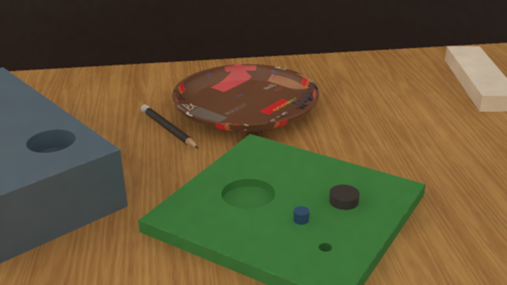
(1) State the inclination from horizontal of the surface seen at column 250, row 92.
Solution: 0 deg
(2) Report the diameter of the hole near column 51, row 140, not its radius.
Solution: 0.033 metres
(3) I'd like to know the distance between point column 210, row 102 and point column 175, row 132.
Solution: 0.067 metres
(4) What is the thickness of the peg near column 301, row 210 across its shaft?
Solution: 0.010 metres
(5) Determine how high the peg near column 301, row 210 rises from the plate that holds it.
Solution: 0.008 metres
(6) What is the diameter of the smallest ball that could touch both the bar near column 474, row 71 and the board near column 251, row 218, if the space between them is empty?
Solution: 0.158 metres
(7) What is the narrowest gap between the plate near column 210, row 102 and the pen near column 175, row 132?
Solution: 0.012 metres
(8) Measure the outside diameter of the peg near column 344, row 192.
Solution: 0.020 metres
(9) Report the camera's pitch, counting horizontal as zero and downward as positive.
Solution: 29 deg
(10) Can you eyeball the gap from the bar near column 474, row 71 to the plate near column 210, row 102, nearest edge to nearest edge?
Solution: 0.145 metres
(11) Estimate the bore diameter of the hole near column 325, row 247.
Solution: 0.008 metres
